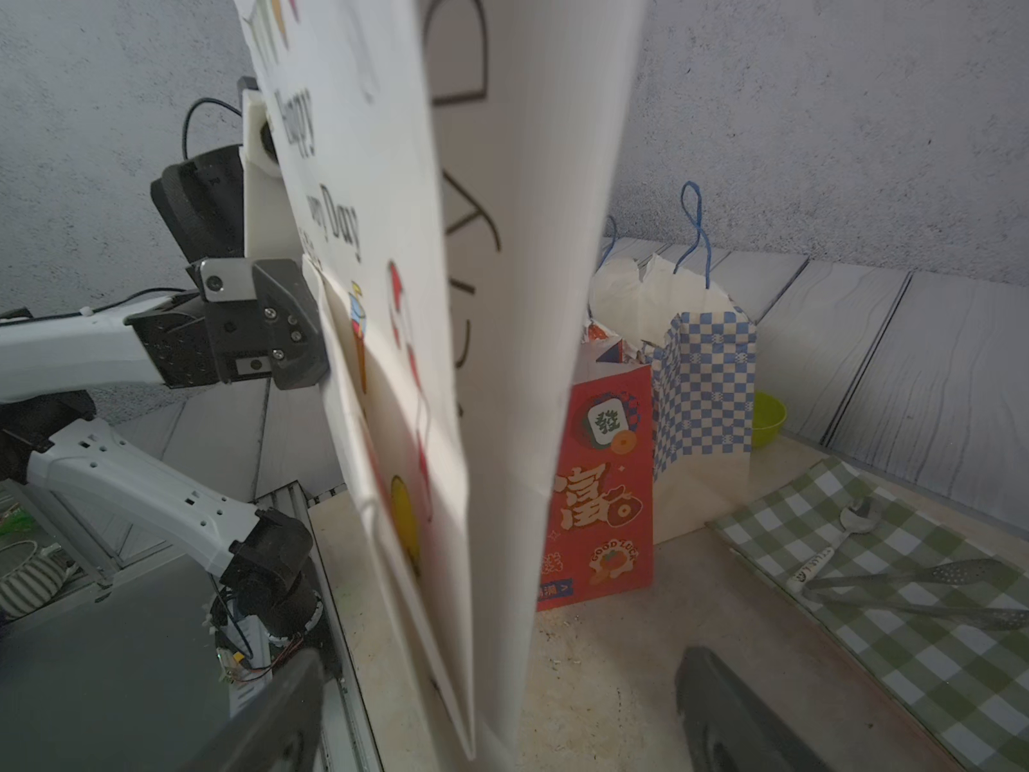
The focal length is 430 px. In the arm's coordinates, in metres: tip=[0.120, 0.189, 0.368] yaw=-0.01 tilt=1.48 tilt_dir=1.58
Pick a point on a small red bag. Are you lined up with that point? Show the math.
Small red bag: at (606, 482)
Spot straight below the gripper: (509, 657)
Error right in the picture: about 0.063 m
Error up in the picture: about 0.284 m
Picture right, in the arm's axes = (cos(yaw), sin(yaw)) = (cos(-0.01), sin(-0.01)) = (1.000, -0.010)
Picture up, in the arm's axes = (-sin(yaw), cos(yaw)) = (0.010, 1.000)
Move = error right * picture right + error up * picture up = 0.063 * (1.000, -0.010) + 0.284 * (0.010, 1.000) = (0.066, 0.283) m
Target = tip + move = (0.120, 0.189) + (0.066, 0.283) = (0.186, 0.472) m
Length of the move = sqrt(0.066^2 + 0.283^2) = 0.291 m
Lined up (within 0.02 m)? 0.291 >= 0.02, so no
